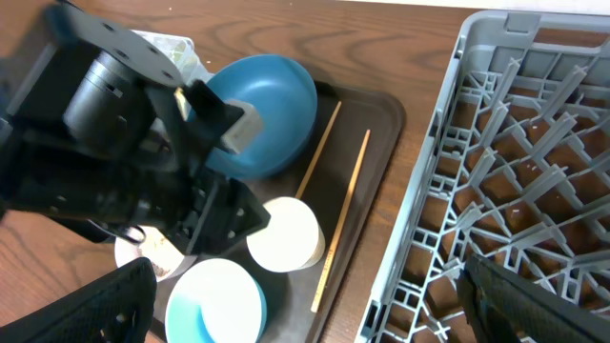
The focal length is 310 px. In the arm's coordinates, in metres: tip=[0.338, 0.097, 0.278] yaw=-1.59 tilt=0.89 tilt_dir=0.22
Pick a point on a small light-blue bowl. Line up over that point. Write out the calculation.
Small light-blue bowl: at (263, 80)
Spot straight below the gripper: (366, 301)
Gap right in the picture ≈ -0.142 m
Gap up in the picture ≈ 0.323 m
Picture right, in the arm's axes = (cos(yaw), sin(yaw)) = (cos(-1.59), sin(-1.59)) = (-0.019, -1.000)
Picture up, in the arm's axes = (-sin(yaw), cos(yaw)) = (1.000, -0.019)
Move = gap right × picture right + gap up × picture up = -0.142 × (-0.019, -1.000) + 0.323 × (1.000, -0.019) = (0.326, 0.136) m
Goal = tip + move = (0.338, 0.097) + (0.326, 0.136) = (0.664, 0.233) m
Length of the move = √(0.326² + 0.136²) = 0.353 m
Lined up before moving (within 0.02 m)? 0.353 ≥ 0.02, so no
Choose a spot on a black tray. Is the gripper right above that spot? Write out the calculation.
Black tray: at (372, 110)
Spot straight below the gripper: (366, 301)
Gap right in the picture ≈ 0.017 m
Gap up in the picture ≈ 0.248 m
Picture right, in the arm's axes = (cos(yaw), sin(yaw)) = (cos(-1.59), sin(-1.59)) = (-0.019, -1.000)
Picture up, in the arm's axes = (-sin(yaw), cos(yaw)) = (1.000, -0.019)
Move = gap right × picture right + gap up × picture up = 0.017 × (-0.019, -1.000) + 0.248 × (1.000, -0.019) = (0.248, -0.022) m
Goal = tip + move = (0.338, 0.097) + (0.248, -0.022) = (0.586, 0.075) m
Length of the move = √(0.248² + (-0.022)²) = 0.249 m
Lined up (within 0.02 m)? 0.249 ≥ 0.02, so no
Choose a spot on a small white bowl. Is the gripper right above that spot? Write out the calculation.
Small white bowl: at (172, 261)
Spot straight below the gripper: (366, 301)
Gap right in the picture ≈ -0.260 m
Gap up in the picture ≈ 0.051 m
Picture right, in the arm's axes = (cos(yaw), sin(yaw)) = (cos(-1.59), sin(-1.59)) = (-0.019, -1.000)
Picture up, in the arm's axes = (-sin(yaw), cos(yaw)) = (1.000, -0.019)
Move = gap right × picture right + gap up × picture up = -0.260 × (-0.019, -1.000) + 0.051 × (1.000, -0.019) = (0.056, 0.259) m
Goal = tip + move = (0.338, 0.097) + (0.056, 0.259) = (0.394, 0.356) m
Length of the move = √(0.056² + 0.259²) = 0.265 m
Lined up (within 0.02 m)? 0.265 ≥ 0.02, so no
